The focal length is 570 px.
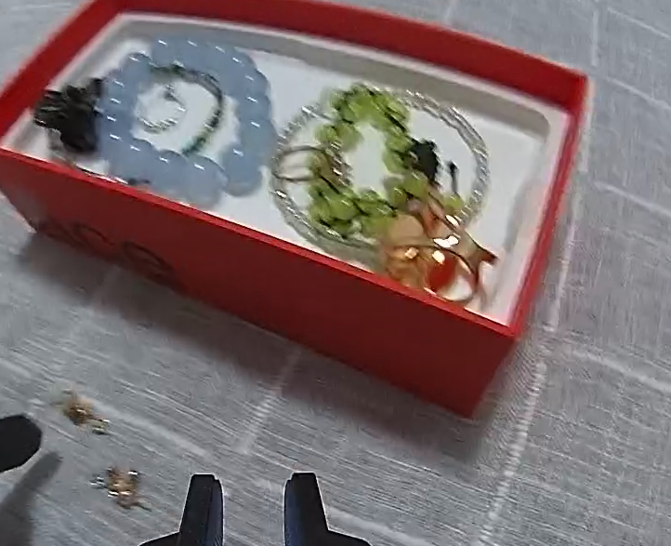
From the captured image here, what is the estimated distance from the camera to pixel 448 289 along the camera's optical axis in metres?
0.143

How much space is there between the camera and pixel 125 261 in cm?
19.1

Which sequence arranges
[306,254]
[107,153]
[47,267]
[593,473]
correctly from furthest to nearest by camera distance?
[47,267] > [107,153] > [593,473] > [306,254]

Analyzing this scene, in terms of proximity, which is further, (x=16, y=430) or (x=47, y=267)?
(x=47, y=267)

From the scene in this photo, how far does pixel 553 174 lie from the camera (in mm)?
158

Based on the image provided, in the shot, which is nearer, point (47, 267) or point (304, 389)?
point (304, 389)

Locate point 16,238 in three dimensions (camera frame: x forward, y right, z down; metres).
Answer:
(0.210, -0.131, -0.017)

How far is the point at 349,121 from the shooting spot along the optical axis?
0.177m

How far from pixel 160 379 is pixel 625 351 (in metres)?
0.154

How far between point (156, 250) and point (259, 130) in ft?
0.165

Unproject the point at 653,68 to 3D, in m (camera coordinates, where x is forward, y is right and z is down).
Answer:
(0.254, 0.169, -0.111)

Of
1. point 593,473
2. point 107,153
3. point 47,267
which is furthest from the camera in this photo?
point 47,267

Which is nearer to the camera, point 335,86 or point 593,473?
point 593,473

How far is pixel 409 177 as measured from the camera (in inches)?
6.23

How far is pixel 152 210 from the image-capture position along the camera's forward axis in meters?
0.147

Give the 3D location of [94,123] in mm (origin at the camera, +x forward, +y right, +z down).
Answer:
(182, -82, -54)

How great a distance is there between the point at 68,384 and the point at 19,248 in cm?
7.0

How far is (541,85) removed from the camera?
0.558 feet

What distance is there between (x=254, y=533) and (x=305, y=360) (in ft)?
0.183

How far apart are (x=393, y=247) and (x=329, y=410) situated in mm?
55

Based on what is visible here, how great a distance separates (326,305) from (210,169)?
5.8cm

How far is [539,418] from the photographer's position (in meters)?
0.163

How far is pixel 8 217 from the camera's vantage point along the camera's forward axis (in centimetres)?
21.7
